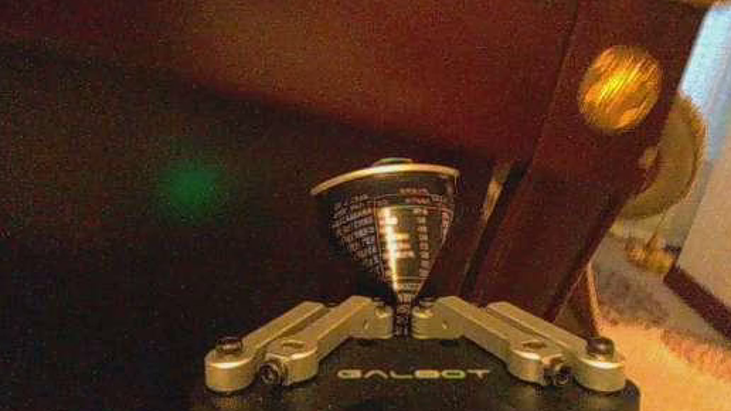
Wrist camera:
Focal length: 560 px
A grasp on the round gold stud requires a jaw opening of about 4.5 cm.
